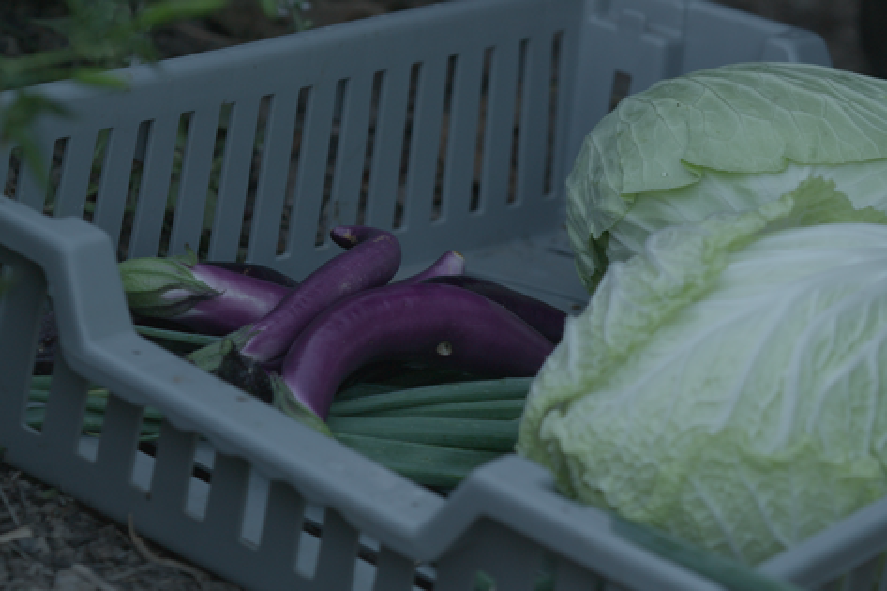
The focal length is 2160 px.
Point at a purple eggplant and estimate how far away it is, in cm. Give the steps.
Pixel: (404, 338)
Opposite edges: (272, 379), (531, 327)
Span in the image = sqrt((531 - 272)**2 + (379 - 327)**2) = 264 px
True span ~ 13.5 cm
Distance = focal length * true span / span in the image = 2160 * 13.5 / 264 = 110.5 cm
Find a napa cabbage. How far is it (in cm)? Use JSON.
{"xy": [794, 370], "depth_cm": 96.3}
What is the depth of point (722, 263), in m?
1.002
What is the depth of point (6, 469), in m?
1.082
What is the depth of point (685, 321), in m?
0.988
